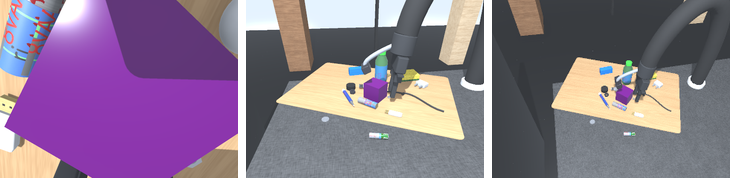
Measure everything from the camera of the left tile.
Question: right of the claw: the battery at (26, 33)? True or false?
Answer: false

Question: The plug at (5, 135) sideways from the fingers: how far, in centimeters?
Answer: left 9.0

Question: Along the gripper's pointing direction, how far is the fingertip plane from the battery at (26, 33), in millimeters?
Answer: 15

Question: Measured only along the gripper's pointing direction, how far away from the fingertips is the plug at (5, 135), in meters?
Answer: 0.018

